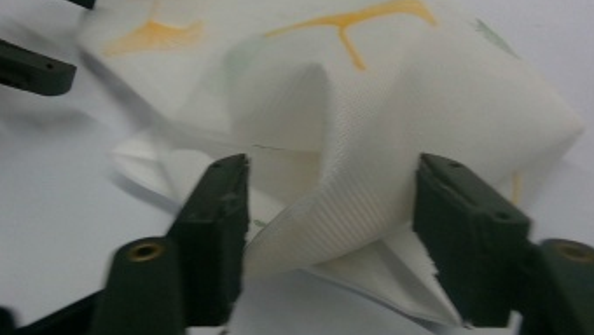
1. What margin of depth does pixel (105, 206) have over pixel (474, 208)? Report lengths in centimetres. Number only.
10.6
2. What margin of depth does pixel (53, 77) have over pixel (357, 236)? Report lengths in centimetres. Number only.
9.0
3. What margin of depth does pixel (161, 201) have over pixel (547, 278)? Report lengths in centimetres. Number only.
11.8
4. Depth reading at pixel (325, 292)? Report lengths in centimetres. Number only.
14.8
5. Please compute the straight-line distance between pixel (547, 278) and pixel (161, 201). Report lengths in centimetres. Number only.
15.7
